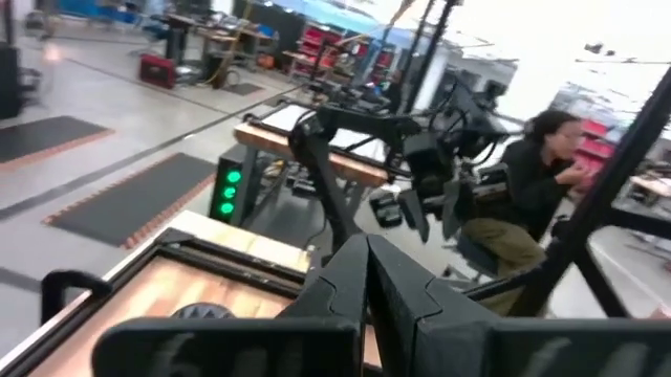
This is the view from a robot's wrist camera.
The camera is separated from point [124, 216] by 6.9 feet.
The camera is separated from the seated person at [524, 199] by 5.7 feet.
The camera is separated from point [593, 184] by 1.9 feet.
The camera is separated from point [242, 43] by 17.7 feet.
